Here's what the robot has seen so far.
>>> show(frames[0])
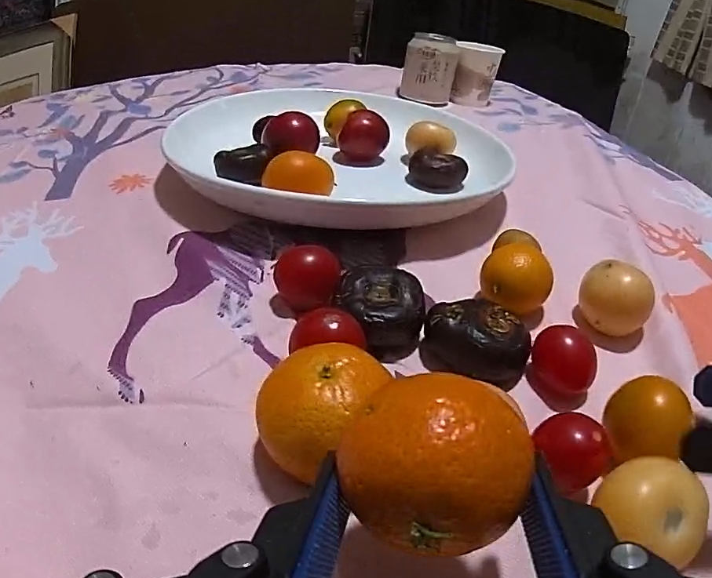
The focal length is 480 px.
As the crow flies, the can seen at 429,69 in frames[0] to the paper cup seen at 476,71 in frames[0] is 72 millimeters.
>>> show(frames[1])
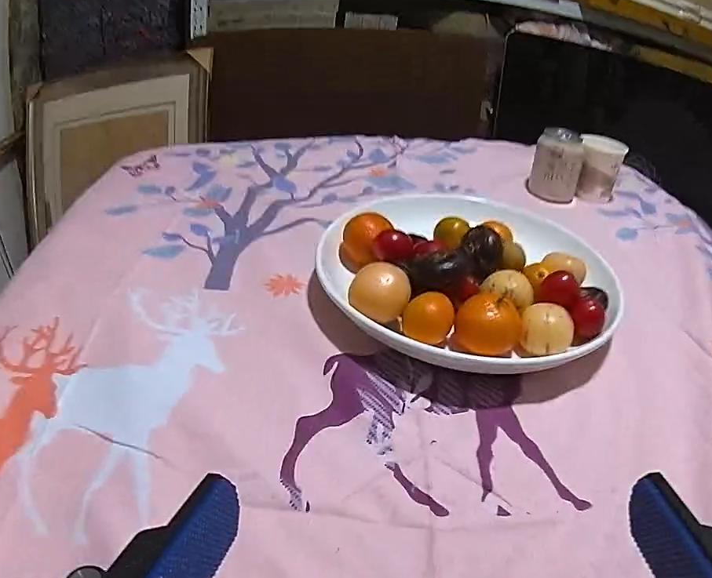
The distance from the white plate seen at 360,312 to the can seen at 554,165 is 389 millimeters.
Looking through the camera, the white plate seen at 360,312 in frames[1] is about 330 millimeters away.
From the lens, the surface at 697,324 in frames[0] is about 247 millimeters away.
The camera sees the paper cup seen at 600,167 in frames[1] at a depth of 578 millimeters.
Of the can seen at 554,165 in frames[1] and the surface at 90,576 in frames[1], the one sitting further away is the can seen at 554,165 in frames[1].
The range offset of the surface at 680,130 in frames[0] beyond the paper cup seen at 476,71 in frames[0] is 811 millimeters.
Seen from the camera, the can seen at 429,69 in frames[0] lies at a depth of 548 millimeters.
